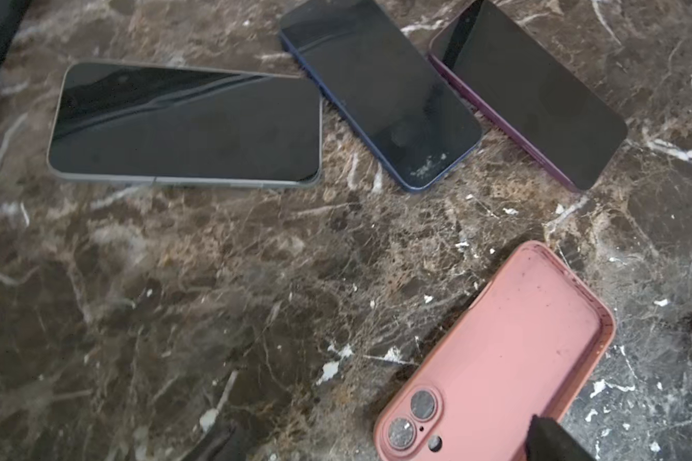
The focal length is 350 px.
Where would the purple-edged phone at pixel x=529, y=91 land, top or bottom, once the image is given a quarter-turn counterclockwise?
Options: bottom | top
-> top
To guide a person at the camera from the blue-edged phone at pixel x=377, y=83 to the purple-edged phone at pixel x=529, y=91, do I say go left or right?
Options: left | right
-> right
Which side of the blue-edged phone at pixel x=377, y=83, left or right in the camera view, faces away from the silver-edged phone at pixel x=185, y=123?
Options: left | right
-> right
